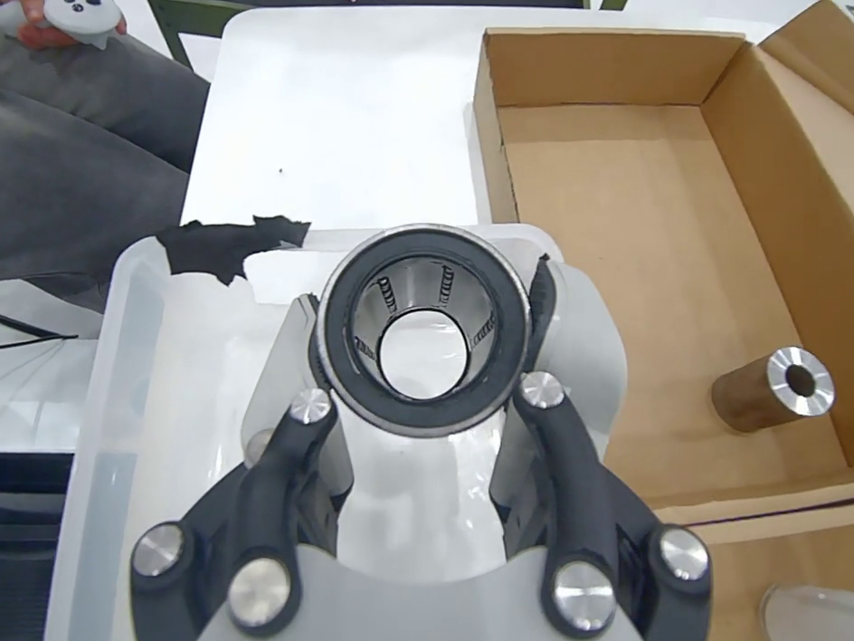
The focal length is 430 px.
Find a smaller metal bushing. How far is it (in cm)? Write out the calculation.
Position in the image: (787, 384)
Endpoints: (764, 357), (780, 424)
Size in the image = √((780 - 764)² + (424 - 357)²) = 69 px
True size ≈ 3.8 cm
Distance = focal length · true size / size in the image = 430 · 3.8 / 69 = 23.7 cm
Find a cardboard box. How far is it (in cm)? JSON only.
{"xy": [743, 198], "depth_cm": 33.3}
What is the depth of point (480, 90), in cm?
33.0
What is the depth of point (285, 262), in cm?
20.5
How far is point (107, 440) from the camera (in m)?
0.162
